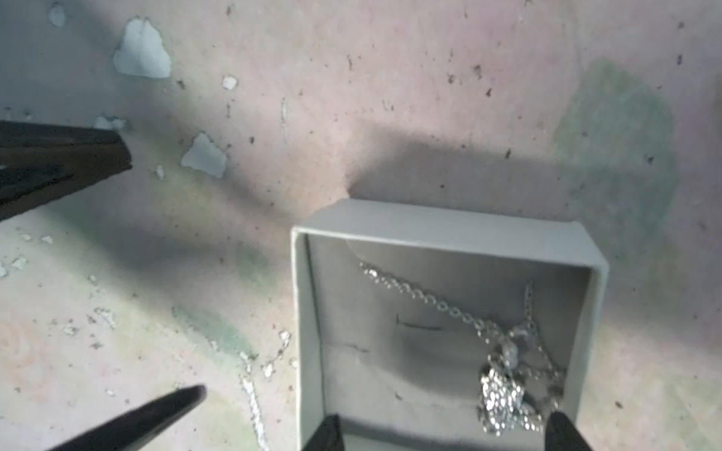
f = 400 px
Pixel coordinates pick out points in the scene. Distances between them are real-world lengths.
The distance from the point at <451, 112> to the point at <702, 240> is 7.7 cm.
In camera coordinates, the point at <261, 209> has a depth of 14.2 cm.
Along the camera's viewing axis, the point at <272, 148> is 13.5 cm out.
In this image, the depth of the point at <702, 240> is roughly 9.6 cm.
